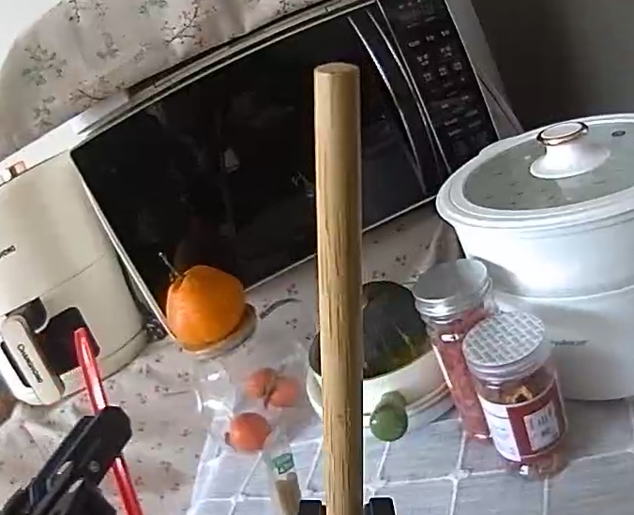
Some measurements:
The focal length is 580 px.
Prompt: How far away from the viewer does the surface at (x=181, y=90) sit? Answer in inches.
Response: The camera is 22.7 in from the surface at (x=181, y=90).

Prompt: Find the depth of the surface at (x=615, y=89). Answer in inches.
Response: Roughly 25.3 in.

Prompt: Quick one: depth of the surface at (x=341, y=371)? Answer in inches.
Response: The camera is 3.9 in from the surface at (x=341, y=371).

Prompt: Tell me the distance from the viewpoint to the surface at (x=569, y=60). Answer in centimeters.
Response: 70.8 cm from the camera.

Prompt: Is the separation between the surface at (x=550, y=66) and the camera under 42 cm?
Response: No

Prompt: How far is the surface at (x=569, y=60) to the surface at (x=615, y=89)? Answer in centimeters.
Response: Approximately 9.2 cm.

